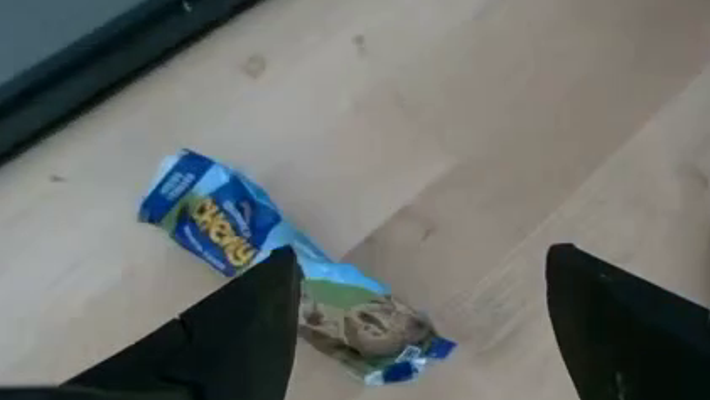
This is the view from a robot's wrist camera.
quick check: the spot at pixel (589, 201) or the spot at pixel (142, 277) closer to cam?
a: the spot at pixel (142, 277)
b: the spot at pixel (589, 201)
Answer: a
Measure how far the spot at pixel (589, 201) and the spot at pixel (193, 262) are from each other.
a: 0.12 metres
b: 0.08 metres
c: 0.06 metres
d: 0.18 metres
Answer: d
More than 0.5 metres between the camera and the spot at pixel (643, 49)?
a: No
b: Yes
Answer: a
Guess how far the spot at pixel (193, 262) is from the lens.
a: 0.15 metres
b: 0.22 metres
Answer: b
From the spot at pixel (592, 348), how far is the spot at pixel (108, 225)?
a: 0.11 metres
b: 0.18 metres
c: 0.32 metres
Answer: b
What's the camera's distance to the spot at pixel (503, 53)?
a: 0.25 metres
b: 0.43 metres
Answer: a
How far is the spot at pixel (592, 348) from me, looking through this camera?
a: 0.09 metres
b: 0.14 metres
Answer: a
